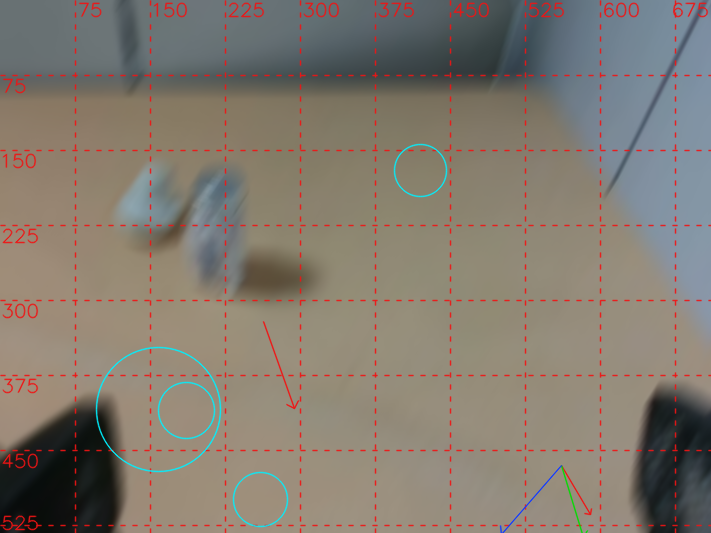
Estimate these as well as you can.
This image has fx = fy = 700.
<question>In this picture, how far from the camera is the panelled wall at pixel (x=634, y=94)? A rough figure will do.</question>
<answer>The depth is 580 mm.</answer>
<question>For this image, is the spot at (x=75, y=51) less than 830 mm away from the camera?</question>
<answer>yes</answer>
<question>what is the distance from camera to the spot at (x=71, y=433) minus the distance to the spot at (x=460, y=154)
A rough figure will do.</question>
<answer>Roughly -535 mm.</answer>
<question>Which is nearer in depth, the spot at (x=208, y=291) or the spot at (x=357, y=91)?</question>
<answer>Looks like the spot at (x=208, y=291).</answer>
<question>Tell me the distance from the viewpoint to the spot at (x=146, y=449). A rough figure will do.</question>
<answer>Approximately 404 mm.</answer>
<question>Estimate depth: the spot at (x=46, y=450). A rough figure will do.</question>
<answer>Roughly 89 mm from the viewpoint.</answer>
